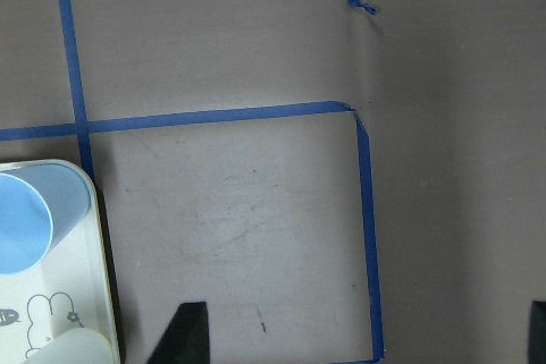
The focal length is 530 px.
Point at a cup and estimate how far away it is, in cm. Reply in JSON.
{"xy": [24, 209], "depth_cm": 45.0}
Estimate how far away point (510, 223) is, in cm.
46.4
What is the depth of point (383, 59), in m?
0.45
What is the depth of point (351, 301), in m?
0.47
